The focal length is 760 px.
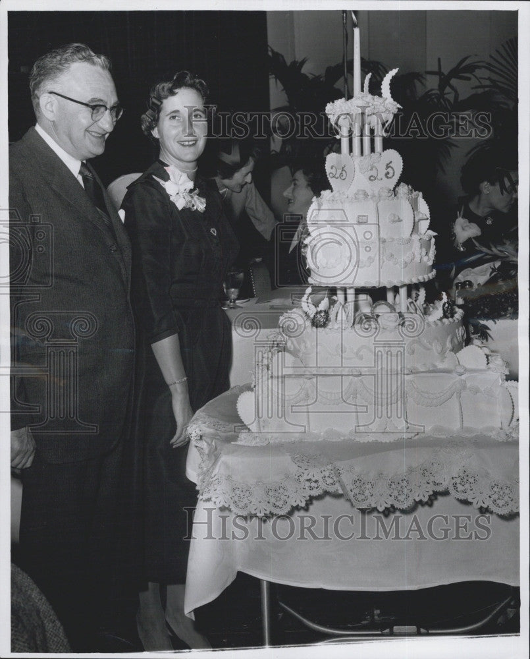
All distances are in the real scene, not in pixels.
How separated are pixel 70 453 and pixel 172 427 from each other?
1.19 feet

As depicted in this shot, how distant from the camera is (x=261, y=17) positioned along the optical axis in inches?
104

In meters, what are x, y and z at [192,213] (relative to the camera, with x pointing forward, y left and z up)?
(2.65, 0.25, 0.40)

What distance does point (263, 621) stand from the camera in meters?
2.65

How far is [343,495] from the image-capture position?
2521 millimetres

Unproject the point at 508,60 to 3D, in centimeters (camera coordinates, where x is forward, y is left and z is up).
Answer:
(272, -87, 96)

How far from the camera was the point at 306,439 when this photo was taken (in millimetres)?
2434

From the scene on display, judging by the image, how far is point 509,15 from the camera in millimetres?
2729

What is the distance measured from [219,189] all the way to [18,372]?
0.94m

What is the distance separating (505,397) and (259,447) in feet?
2.65

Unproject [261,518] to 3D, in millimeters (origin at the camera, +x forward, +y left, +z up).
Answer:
(2602, 11, -647)

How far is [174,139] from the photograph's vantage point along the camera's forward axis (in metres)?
2.64

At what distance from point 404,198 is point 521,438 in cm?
90

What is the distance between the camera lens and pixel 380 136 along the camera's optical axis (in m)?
2.59

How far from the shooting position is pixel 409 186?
2588 mm

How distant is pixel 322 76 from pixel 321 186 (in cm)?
38

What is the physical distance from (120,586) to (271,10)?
6.85ft

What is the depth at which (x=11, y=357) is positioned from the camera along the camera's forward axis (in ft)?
8.60
